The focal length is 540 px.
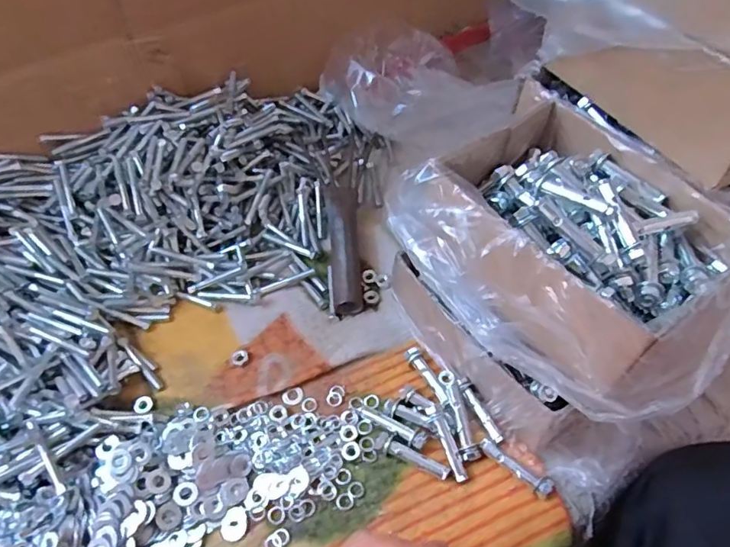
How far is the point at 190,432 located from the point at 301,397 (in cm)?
8.7

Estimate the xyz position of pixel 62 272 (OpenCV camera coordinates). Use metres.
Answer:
(-0.265, -0.001, 0.474)

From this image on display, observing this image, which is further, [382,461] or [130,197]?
[130,197]

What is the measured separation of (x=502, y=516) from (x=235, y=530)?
0.612 ft

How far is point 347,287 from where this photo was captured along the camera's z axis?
0.464 metres

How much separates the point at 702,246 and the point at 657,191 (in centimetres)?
4.7

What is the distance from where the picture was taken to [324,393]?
434mm

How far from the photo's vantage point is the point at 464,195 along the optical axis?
1.088ft

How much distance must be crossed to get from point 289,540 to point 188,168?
0.331m

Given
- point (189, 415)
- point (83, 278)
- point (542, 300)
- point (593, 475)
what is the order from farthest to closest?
point (83, 278), point (189, 415), point (593, 475), point (542, 300)

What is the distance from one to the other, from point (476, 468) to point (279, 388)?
0.163 m

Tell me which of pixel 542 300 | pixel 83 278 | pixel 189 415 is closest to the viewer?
pixel 542 300

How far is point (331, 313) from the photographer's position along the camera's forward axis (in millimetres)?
473

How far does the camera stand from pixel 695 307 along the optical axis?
285mm

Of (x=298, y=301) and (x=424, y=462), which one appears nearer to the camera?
(x=424, y=462)

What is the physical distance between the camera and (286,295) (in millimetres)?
484

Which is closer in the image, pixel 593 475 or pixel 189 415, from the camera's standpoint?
pixel 593 475

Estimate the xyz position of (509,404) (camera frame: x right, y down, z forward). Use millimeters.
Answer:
(105, 96, 389)

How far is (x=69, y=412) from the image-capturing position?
0.391 m

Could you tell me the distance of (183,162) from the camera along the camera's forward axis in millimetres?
501

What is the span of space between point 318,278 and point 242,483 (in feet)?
0.610

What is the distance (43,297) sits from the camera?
0.460 meters

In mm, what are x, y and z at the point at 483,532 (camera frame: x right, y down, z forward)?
(82, 179, 366)
